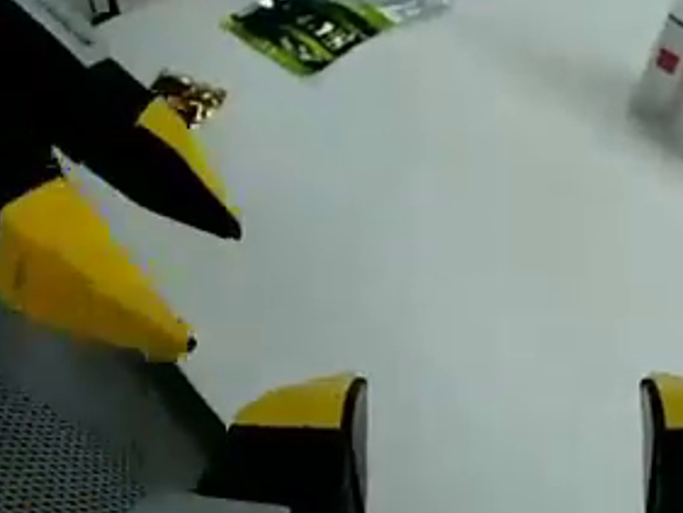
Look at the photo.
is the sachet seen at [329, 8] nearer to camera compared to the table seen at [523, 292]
No

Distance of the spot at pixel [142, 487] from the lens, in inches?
Looks like 7.6 inches.

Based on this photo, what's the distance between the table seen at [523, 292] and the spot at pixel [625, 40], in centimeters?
It's about 27.7 centimeters.

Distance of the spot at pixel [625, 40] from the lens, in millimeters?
That's 356 millimeters.

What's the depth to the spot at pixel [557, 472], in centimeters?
It's roughly 18.9 centimeters from the lens.

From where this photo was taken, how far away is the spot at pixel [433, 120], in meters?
Looks like 0.304 meters.

